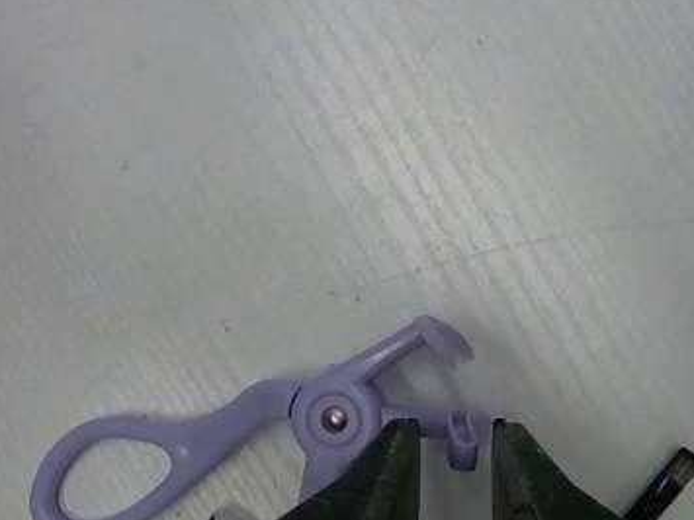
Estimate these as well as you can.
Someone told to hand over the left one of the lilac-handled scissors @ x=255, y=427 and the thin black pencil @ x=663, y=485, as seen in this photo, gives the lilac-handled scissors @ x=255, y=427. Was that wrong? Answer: no
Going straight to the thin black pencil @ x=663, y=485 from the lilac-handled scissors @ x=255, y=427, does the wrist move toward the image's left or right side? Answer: right
